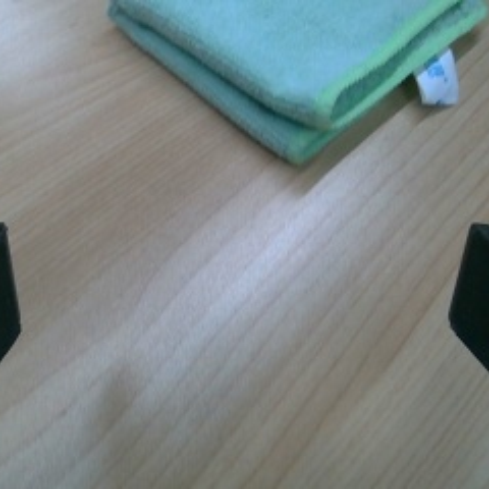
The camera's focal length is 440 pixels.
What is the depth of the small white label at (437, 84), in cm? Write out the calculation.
Real span ≈ 1.8 cm
Edge pixels: (433, 61), (441, 104)
Apparent span = √((441 - 433)² + (104 - 61)²) = 44 px
Distance = focal length · real span / apparent span = 440 · 1.8 / 44 = 18.0 cm
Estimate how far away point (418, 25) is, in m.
0.173
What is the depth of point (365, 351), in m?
0.140
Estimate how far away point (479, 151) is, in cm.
17.3
